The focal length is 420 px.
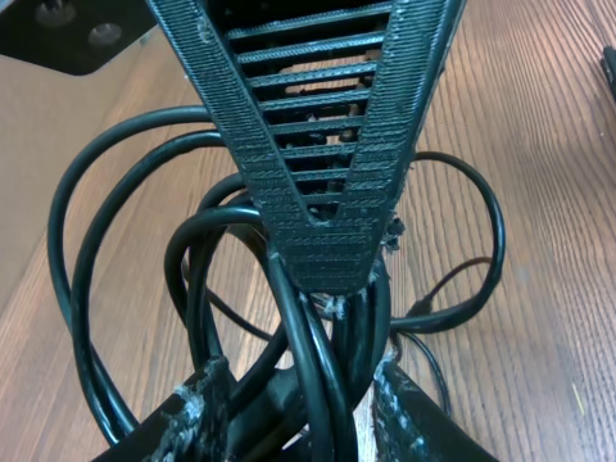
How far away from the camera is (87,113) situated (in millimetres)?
719

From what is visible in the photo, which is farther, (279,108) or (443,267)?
(443,267)

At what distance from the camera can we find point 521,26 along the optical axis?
50.9 centimetres

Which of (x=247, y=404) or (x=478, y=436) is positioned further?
(x=478, y=436)

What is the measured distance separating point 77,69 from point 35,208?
1.916 feet

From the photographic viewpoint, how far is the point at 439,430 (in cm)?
6.3

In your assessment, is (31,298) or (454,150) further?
(31,298)

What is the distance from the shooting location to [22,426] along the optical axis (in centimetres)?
44.2

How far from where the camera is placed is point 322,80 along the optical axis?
0.252 feet

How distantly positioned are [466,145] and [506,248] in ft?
0.42

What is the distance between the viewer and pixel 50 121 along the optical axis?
650 millimetres

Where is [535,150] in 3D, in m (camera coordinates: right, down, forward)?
(0.223, -0.079, 0.407)

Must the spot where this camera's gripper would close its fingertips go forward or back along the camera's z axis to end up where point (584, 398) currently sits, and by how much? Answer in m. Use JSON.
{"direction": "forward", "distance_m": 0.192}

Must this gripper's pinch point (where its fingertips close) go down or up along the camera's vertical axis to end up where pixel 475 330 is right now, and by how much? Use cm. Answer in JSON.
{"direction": "down", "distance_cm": 4.7}

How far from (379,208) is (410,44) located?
0.095ft

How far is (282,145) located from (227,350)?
1.170ft

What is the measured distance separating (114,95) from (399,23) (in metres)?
0.83

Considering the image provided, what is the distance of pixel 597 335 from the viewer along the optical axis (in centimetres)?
30.5

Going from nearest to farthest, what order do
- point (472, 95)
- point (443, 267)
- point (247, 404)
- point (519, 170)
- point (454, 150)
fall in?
1. point (247, 404)
2. point (443, 267)
3. point (519, 170)
4. point (454, 150)
5. point (472, 95)

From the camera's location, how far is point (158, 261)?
506 millimetres

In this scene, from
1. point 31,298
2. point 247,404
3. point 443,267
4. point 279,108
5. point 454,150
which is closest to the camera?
point 279,108

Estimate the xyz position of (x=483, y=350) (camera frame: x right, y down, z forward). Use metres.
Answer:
(0.138, 0.094, 0.326)

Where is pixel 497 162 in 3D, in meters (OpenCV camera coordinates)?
(0.189, -0.068, 0.415)

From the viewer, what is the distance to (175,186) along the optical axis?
573 mm

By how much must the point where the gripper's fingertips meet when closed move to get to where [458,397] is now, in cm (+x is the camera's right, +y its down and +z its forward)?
(11.5, 9.2, 22.0)

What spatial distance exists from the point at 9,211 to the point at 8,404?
0.864 ft

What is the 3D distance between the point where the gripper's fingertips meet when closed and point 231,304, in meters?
0.35
